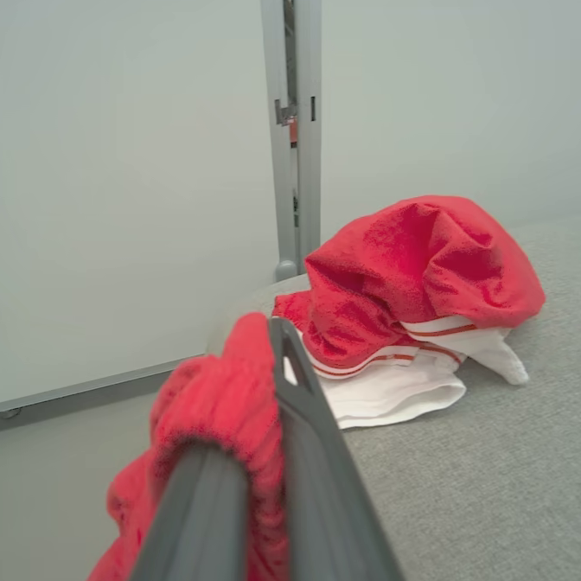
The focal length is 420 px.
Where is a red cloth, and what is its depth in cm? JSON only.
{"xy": [379, 283], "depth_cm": 27.7}
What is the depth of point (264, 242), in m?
0.725
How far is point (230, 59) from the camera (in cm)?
58.1
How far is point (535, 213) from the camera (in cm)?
84.1
